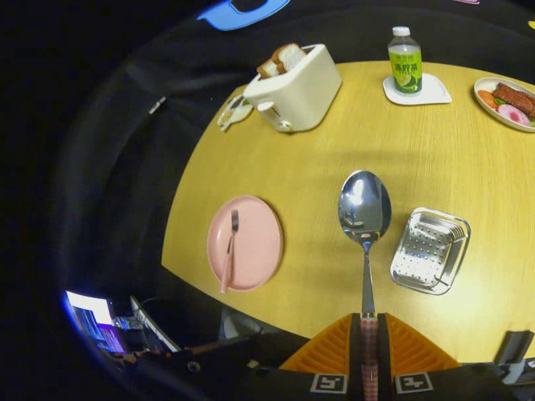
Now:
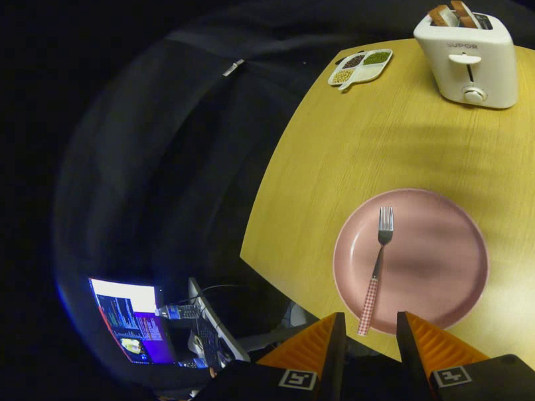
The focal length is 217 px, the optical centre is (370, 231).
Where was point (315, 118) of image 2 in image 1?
[206, 153]
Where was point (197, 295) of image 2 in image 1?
[138, 309]
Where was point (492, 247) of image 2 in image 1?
[289, 226]
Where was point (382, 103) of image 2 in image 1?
[243, 140]
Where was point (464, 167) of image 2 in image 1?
[276, 179]
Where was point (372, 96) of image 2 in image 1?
[240, 133]
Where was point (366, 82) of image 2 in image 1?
[239, 122]
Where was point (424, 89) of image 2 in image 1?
[269, 126]
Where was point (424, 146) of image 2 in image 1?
[258, 169]
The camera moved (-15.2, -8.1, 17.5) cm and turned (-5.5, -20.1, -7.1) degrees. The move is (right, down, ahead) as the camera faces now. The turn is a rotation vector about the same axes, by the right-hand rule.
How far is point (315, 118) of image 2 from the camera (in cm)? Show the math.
Same point in image 1: (206, 153)
Lens distortion: too large to triangulate
Estimated depth ≈ 44.2 cm
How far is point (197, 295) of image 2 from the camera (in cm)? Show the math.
Same point in image 1: (138, 309)
Lens distortion: too large to triangulate
Estimated depth ≈ 65.4 cm
